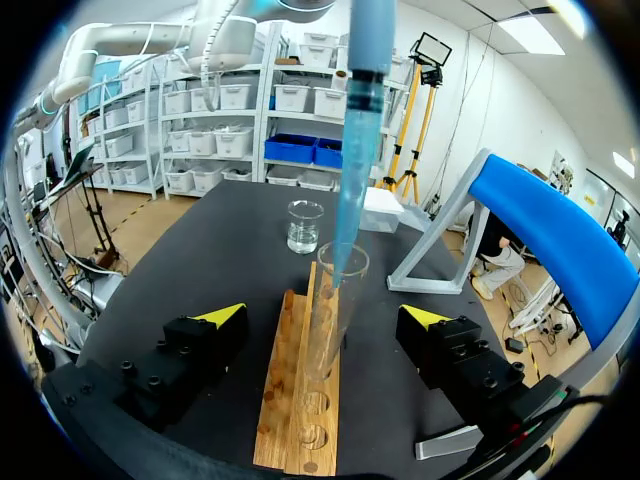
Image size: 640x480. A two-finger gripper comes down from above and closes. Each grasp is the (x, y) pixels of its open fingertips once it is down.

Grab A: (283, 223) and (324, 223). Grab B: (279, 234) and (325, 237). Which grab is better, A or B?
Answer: A

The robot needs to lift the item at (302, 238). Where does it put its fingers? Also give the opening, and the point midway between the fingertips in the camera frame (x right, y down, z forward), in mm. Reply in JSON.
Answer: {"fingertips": [[281, 220], [326, 225]], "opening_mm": 84, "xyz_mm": [-38, -20, 391]}

